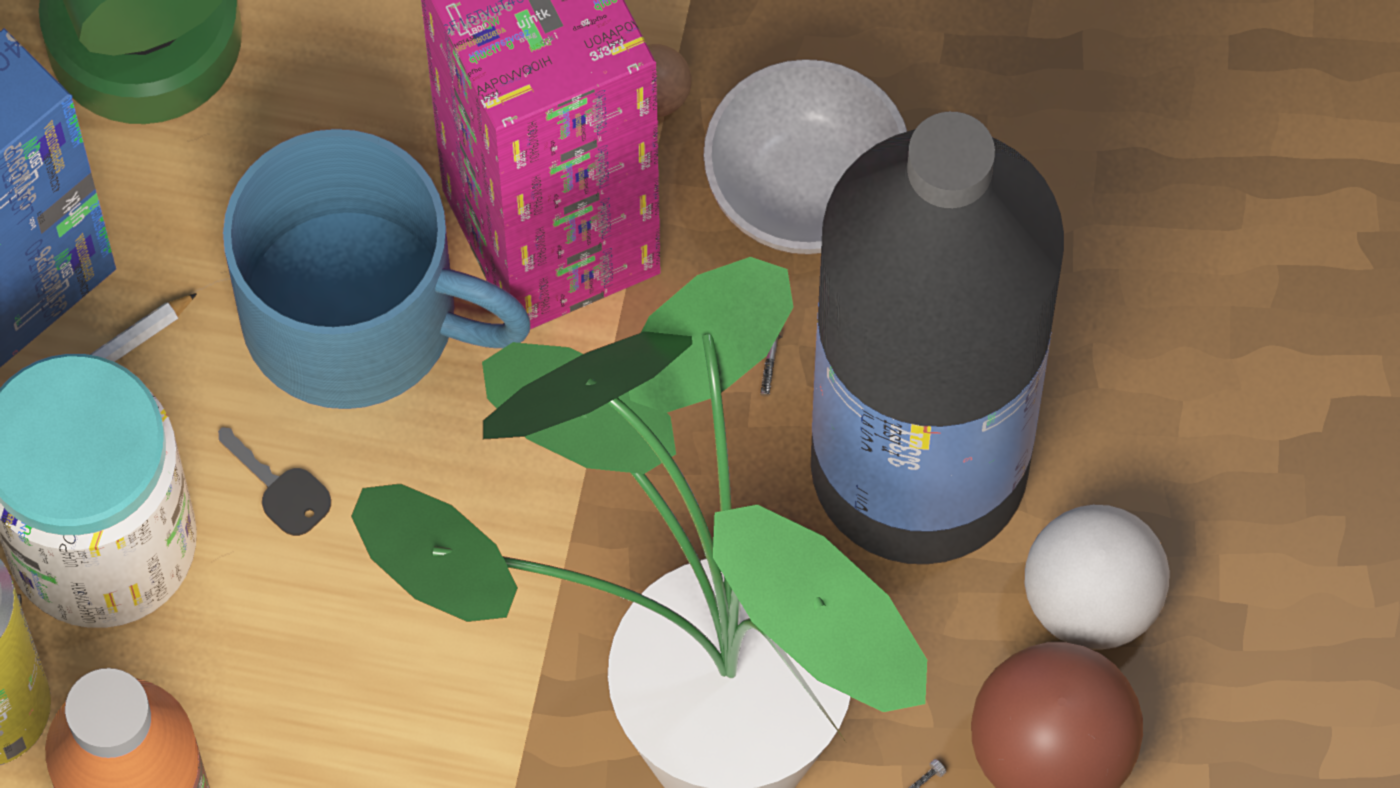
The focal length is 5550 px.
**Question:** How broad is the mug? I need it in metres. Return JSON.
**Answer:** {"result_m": 0.09}

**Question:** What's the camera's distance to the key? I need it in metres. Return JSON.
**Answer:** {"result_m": 2.22}

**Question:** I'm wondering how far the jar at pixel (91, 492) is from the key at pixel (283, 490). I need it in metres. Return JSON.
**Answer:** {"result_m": 0.14}

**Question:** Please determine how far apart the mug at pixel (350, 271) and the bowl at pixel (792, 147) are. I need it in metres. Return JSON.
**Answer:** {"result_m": 0.19}

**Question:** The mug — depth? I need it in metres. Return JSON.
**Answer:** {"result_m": 2.25}

